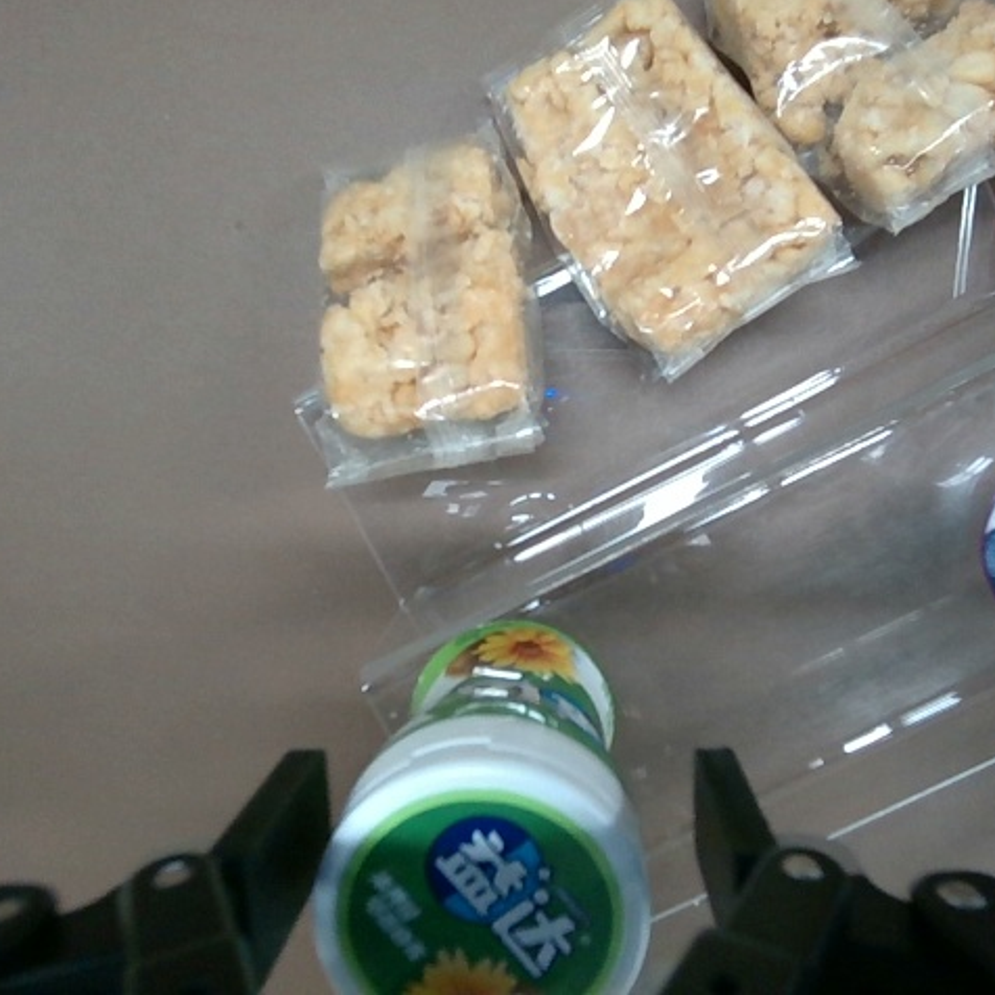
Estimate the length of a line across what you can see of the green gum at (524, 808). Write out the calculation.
Real size ≈ 4.6 cm
Edge pixels: (345, 808), (632, 808)
Apparent size = 632 - 345 = 287 px
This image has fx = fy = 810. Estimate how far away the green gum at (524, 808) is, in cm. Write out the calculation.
Depth = focal length * real size / apparent size = 810 * 4.6 / 287 = 13.0 cm
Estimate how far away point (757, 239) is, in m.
0.23
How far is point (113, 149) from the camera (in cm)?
28.3
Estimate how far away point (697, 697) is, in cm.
29.9
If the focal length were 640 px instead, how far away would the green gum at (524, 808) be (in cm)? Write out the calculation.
Depth = focal length * real size / apparent size = 640 * 4.6 / 287 = 10.3 cm
